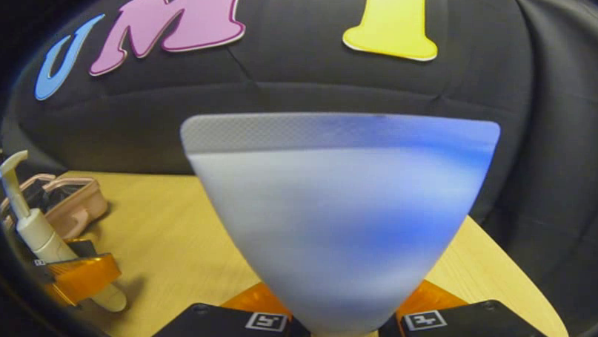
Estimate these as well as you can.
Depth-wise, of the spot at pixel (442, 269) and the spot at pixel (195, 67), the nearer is the spot at pixel (442, 269).
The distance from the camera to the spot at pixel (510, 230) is 384 mm.
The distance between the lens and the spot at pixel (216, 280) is 210 mm.
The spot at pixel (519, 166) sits 366 mm from the camera.
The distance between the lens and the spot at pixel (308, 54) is 321 mm.
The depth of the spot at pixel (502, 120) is 334 mm.
